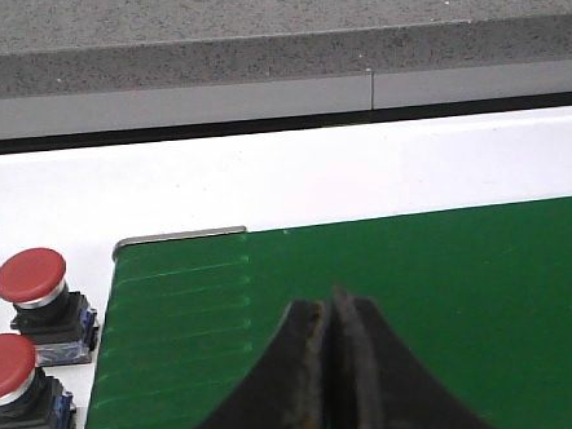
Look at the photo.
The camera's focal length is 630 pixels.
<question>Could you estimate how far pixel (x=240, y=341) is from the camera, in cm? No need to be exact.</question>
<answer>33 cm from the camera.</answer>
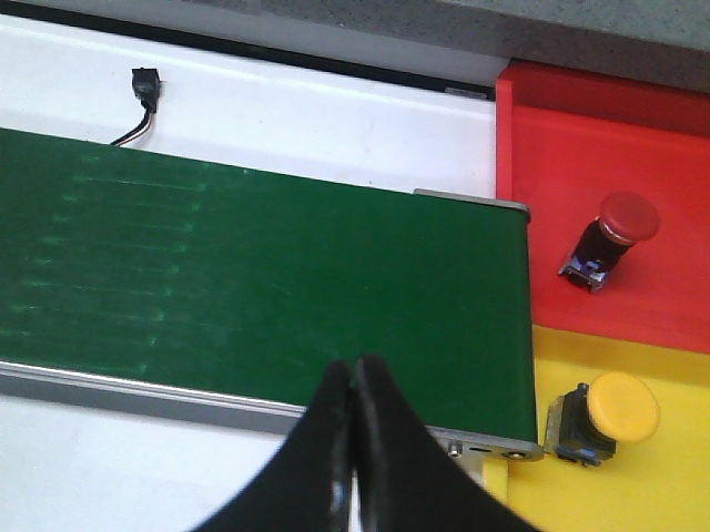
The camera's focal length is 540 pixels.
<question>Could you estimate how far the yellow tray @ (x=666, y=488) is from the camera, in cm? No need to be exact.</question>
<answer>34 cm from the camera.</answer>
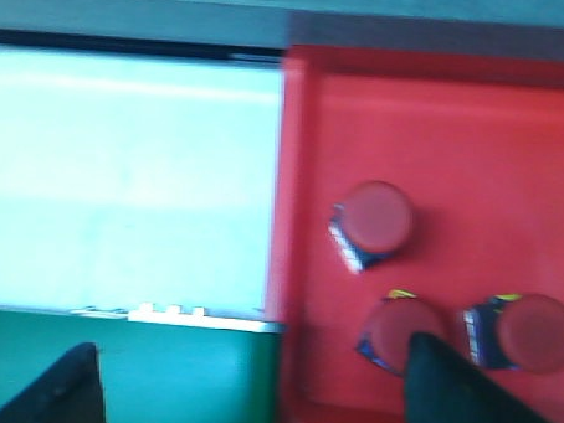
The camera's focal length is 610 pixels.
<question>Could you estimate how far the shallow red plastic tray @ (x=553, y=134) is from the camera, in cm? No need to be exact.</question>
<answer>40 cm from the camera.</answer>
